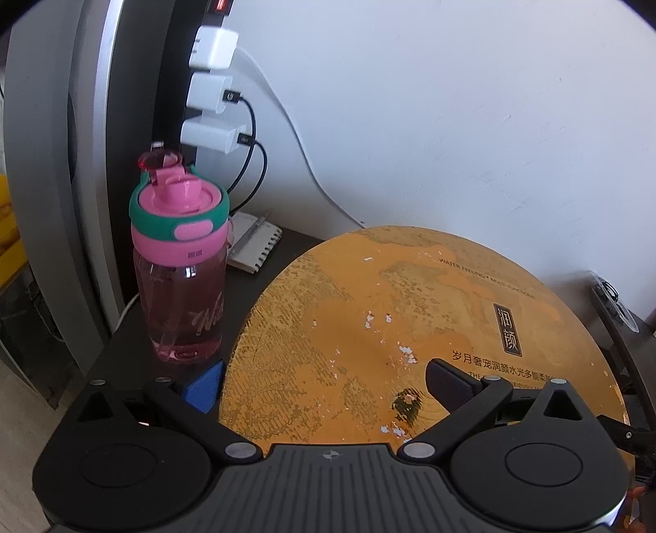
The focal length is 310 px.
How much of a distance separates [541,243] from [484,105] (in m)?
0.255

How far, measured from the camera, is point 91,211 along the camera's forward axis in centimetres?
25.8

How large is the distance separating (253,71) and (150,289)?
12.84 inches

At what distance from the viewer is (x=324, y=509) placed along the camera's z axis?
0.043m

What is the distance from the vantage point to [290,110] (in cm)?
36.5

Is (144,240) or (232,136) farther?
(232,136)

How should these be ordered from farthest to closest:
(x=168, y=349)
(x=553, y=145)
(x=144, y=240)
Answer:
(x=553, y=145) → (x=168, y=349) → (x=144, y=240)

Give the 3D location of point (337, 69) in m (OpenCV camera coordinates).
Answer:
(0.006, -0.284, 0.324)

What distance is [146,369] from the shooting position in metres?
0.241

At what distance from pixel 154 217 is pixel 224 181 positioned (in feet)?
1.036

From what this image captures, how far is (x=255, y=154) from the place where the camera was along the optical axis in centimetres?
40.9

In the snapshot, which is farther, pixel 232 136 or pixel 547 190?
pixel 547 190

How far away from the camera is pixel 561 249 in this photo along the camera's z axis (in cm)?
43.0

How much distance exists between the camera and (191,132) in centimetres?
28.7

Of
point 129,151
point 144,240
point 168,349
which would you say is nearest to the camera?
point 144,240

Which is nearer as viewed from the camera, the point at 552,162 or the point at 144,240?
the point at 144,240

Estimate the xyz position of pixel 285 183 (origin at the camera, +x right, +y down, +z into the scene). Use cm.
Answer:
(-7.1, -15.7, 43.7)

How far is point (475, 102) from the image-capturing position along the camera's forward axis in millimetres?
323

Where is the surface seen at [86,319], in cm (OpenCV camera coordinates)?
(-37.5, 4.8, 35.2)

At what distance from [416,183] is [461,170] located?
0.232 feet

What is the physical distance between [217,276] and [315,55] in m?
0.317

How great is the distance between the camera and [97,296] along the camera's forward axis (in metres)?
0.340

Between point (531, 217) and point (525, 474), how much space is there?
1.596 feet
